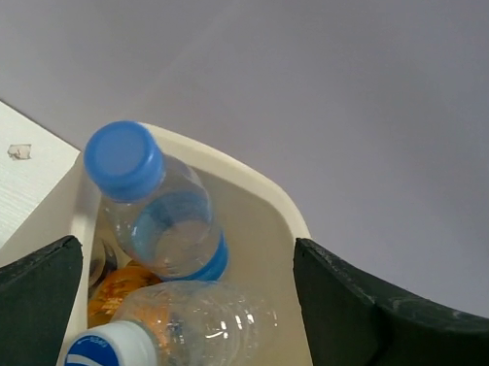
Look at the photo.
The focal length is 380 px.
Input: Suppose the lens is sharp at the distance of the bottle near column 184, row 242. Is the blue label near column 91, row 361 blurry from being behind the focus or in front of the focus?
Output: In front of the focus.
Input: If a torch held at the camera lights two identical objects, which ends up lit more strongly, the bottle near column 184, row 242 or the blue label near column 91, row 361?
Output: The blue label.
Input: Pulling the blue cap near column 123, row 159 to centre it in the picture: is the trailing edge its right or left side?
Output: Left.
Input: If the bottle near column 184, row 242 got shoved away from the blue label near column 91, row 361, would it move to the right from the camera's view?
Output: Yes.
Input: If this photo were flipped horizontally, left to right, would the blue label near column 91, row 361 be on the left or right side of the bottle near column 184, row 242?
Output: Right.
